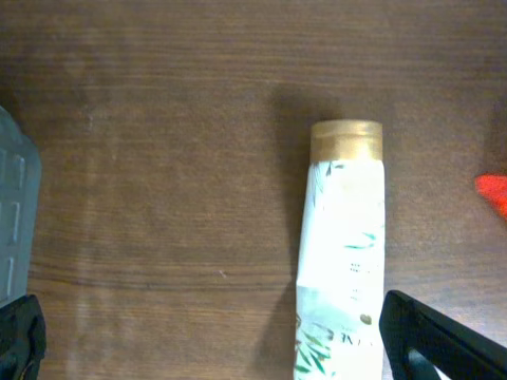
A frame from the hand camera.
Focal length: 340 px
(1) How far am I from the white tube, measured at the fingertips?
A) 11.4 centimetres
B) 17.0 centimetres
Solution: B
